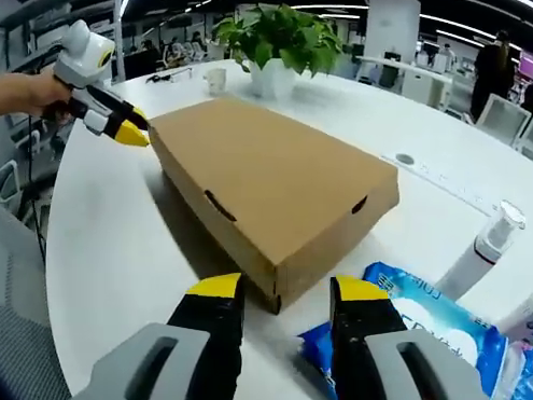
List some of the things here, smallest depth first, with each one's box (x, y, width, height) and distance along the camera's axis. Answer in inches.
- brown cardboard box: [150, 98, 248, 214], 5.9 in
- green potted plant: [215, 4, 127, 94], 21.3 in
- white mug: [204, 68, 22, 28], 27.2 in
- white office chair: [445, 73, 29, 46], 82.0 in

